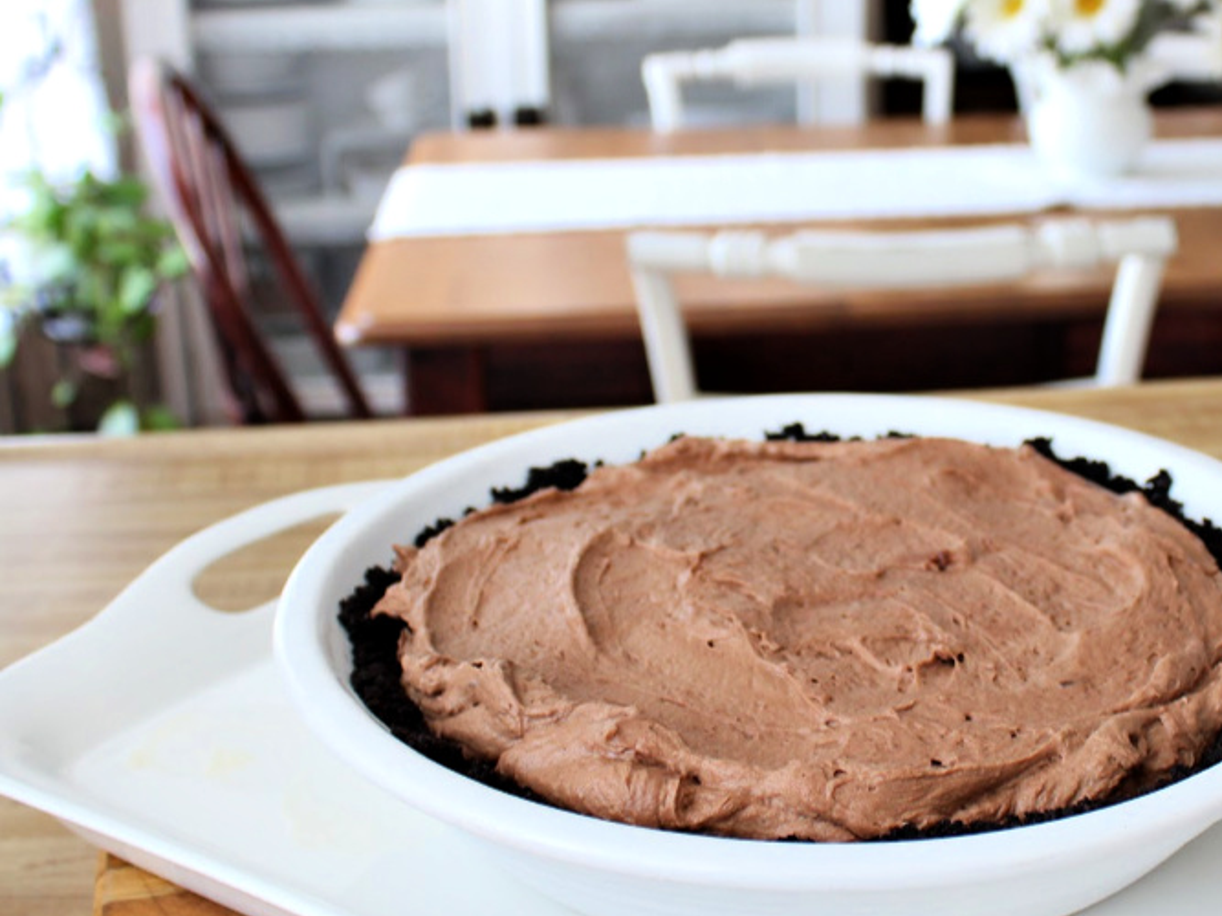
Operator: In this image, which is closer: the chocolate mousse pie near column 829, row 642 or the white ceramic pie dish near column 825, row 872?
A. the white ceramic pie dish
B. the chocolate mousse pie
Robot: A. the white ceramic pie dish
Operator: camera to the platter handle near column 224, row 543 distance pls
A. 1.127 meters
B. 0.651 meters
Robot: B. 0.651 meters
